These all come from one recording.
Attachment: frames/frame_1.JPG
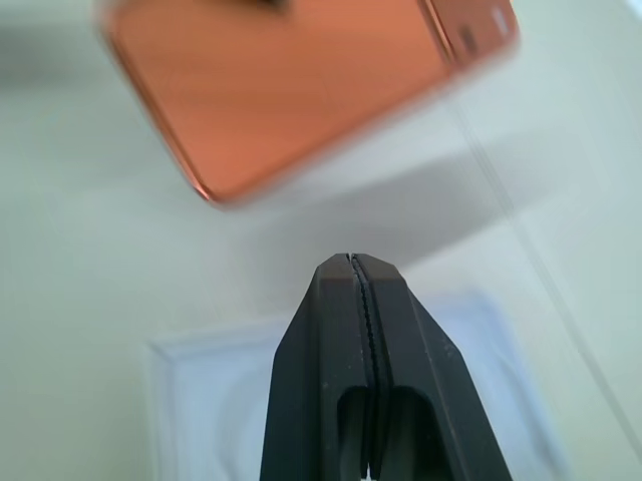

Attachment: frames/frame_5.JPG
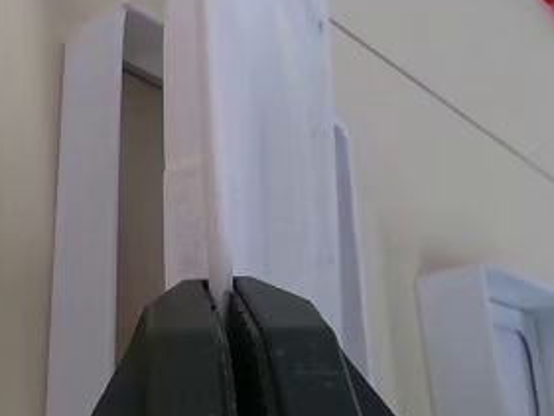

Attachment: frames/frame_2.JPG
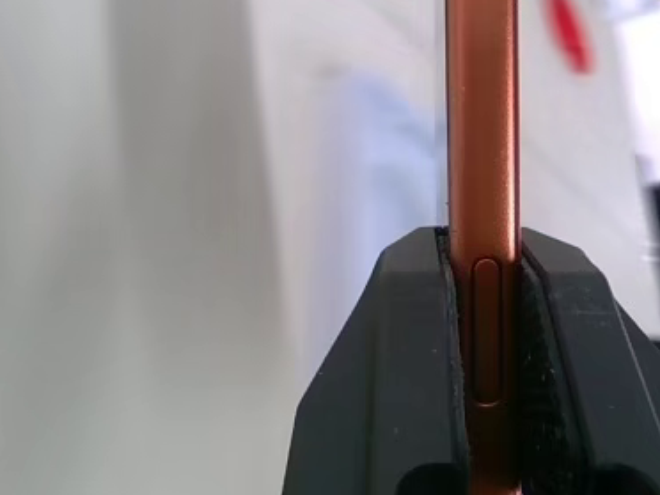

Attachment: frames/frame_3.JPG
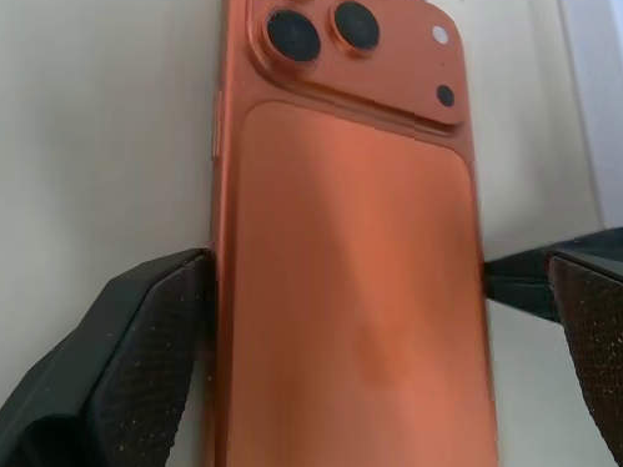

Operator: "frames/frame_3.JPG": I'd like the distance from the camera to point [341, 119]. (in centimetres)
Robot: In camera coordinates, point [341, 119] has a depth of 11 cm.
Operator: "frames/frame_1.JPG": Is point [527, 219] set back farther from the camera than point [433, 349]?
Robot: yes
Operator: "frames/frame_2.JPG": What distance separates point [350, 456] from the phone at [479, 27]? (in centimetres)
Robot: The phone at [479, 27] lies at a distance from point [350, 456] of about 5 cm.
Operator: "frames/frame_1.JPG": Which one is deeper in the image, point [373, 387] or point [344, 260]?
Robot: Comparing point [344, 260] with point [373, 387], the object at greater depth is point [344, 260].
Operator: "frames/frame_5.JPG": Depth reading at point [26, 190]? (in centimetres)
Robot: From where the picture was taken, point [26, 190] is about 17 cm away.
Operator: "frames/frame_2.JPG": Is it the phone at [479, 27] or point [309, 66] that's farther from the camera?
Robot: Comparing point [309, 66] and the phone at [479, 27], the more distant object is point [309, 66].
